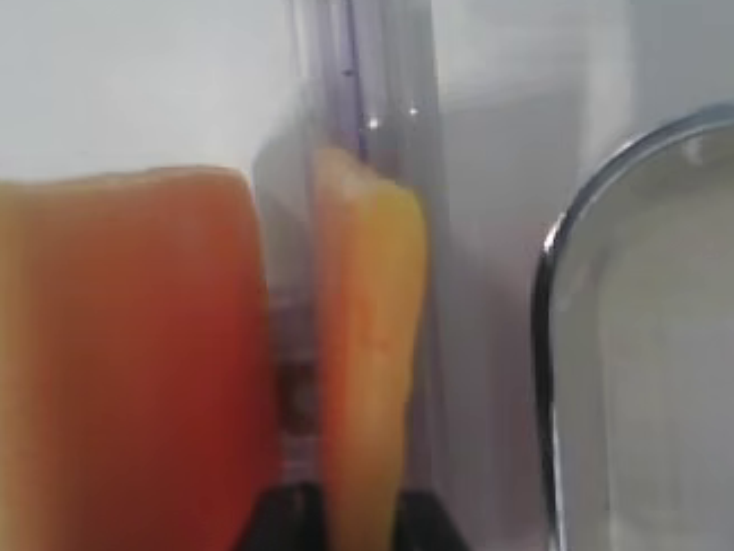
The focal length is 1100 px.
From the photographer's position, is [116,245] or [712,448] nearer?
[116,245]

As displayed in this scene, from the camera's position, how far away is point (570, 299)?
0.181m

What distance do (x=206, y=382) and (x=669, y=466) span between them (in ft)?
0.279

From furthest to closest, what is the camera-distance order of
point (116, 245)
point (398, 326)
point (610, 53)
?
point (610, 53), point (116, 245), point (398, 326)

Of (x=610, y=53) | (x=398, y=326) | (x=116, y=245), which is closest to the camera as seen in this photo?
(x=398, y=326)

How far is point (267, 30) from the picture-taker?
0.178 m

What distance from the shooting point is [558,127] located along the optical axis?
17.5 cm

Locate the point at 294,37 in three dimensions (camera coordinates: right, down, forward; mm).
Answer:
(-12, -38, 178)

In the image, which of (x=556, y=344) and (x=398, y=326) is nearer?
(x=398, y=326)

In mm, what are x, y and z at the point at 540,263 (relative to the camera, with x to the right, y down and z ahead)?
(28, -2, 180)

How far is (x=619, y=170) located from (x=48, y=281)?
0.103 metres

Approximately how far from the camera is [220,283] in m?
0.152

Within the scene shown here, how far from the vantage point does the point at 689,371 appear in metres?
0.182

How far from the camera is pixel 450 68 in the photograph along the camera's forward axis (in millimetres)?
175

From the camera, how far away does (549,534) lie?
18.9cm

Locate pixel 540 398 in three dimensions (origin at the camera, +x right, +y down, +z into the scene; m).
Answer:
(0.029, 0.021, 0.185)

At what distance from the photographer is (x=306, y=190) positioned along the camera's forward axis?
0.183 meters

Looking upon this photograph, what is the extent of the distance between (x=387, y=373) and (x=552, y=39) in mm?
95

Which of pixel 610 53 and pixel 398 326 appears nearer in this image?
pixel 398 326

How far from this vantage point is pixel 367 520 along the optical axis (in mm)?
96

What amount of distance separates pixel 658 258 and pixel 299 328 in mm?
59

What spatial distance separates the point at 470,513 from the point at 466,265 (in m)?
0.044
